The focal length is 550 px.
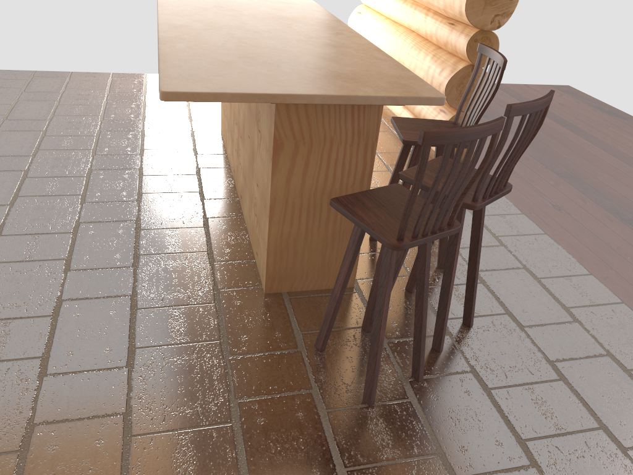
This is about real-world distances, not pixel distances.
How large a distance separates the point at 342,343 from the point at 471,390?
26.3 inches

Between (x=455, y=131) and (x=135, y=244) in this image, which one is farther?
(x=135, y=244)

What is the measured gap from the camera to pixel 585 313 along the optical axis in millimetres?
3243

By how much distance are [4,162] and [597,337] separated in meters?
4.28

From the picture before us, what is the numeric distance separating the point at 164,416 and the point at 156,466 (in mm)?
238

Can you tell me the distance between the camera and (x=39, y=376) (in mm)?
2442

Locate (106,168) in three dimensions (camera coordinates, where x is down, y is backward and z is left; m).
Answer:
(-0.54, -4.28, 1.64)

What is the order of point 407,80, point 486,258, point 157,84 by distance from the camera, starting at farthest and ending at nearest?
1. point 157,84
2. point 486,258
3. point 407,80

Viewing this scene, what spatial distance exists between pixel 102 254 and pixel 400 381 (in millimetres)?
1903

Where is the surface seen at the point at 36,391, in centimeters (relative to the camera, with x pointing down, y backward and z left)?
(67, -237, 121)

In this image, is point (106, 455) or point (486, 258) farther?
point (486, 258)

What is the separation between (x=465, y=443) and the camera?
235 centimetres

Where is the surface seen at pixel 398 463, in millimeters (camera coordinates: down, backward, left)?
(921, -2234, -334)

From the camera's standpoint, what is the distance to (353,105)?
2642 millimetres

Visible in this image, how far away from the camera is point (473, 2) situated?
4261 mm

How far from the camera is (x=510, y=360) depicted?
9.29ft

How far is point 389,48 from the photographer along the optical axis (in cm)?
588

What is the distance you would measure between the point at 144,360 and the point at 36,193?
75.5 inches

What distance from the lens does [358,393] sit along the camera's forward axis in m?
2.54

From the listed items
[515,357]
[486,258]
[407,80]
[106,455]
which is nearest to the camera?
[106,455]

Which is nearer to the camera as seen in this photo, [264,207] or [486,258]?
[264,207]

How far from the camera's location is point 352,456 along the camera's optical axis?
2244 millimetres

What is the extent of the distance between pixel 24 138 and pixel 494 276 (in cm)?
392
